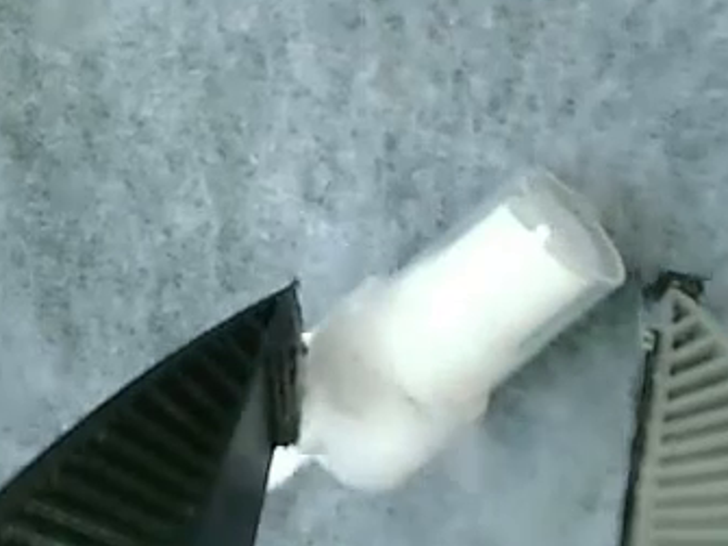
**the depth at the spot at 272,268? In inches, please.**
about 5.4 inches

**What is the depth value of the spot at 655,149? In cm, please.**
about 11.5 centimeters

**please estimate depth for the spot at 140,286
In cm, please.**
about 14.3 centimeters

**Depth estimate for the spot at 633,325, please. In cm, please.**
about 12.6 centimeters

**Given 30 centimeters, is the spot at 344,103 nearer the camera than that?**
yes

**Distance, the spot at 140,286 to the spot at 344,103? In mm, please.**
about 44 millimeters

